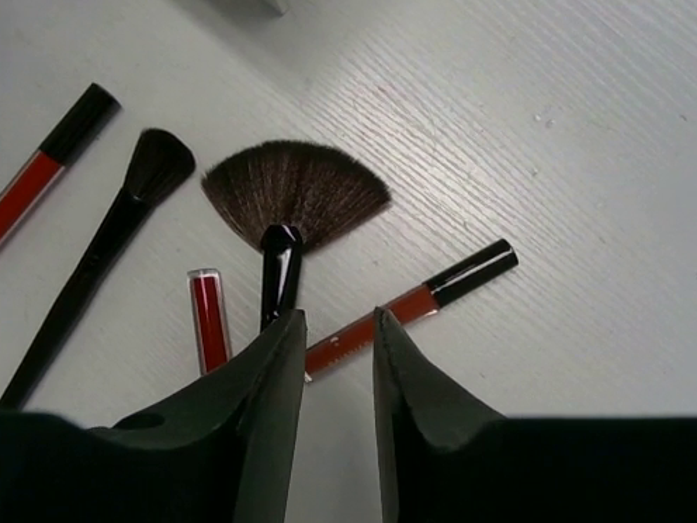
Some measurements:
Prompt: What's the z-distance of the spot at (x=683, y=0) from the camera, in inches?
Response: Close to 9.3 in.

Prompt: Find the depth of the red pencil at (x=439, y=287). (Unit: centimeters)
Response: 23.0 cm from the camera.

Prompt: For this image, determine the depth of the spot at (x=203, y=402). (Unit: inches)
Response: Roughly 3.3 in.

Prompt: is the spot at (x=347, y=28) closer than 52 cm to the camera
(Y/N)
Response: Y

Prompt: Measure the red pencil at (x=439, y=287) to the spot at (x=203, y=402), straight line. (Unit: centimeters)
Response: Roughly 15.7 cm.

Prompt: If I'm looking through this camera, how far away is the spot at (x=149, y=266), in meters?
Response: It's about 0.250 m away.

